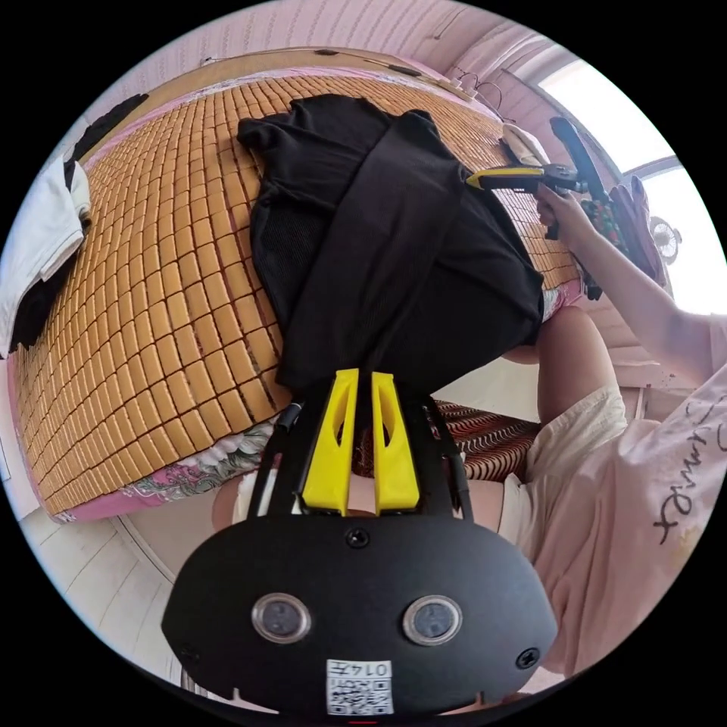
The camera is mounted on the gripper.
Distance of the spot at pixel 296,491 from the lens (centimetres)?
6.0 centimetres

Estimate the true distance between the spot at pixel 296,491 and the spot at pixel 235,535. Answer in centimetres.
2.5 centimetres

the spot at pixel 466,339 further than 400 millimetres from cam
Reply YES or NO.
NO

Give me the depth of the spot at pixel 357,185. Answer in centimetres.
22.4 centimetres

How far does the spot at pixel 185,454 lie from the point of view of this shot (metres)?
0.166 metres

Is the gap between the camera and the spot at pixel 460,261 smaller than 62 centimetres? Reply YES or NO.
YES

